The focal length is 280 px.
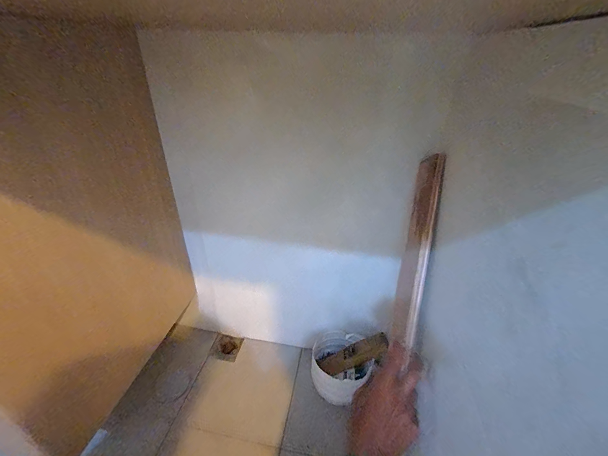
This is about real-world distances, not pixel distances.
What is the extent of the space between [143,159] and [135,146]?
34mm

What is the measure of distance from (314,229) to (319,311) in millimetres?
283

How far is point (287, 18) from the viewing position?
552mm

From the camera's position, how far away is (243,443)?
0.748m

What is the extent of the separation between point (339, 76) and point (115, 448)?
105.3 cm

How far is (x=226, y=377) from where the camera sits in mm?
895

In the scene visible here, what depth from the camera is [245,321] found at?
38.28 inches

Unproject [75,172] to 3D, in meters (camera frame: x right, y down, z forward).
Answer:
(-0.386, -0.093, 0.472)

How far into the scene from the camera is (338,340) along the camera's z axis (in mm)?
881

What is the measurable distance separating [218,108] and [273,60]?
0.579 ft

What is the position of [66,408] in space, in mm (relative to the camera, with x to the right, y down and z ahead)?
(-501, 381, 590)

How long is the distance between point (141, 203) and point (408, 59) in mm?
667

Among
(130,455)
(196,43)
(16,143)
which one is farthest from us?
(130,455)

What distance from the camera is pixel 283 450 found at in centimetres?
72.4

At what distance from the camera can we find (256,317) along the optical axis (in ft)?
3.139

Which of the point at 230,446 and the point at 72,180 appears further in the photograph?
the point at 230,446

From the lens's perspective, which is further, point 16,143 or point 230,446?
point 230,446

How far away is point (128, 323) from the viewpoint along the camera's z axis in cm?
67.3

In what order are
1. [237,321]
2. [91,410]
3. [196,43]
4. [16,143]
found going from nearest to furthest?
[16,143]
[196,43]
[91,410]
[237,321]

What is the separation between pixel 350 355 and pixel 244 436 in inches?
14.19

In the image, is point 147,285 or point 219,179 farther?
point 219,179

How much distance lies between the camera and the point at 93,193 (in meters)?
0.516

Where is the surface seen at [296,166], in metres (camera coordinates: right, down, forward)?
(-0.021, -0.175, 0.793)
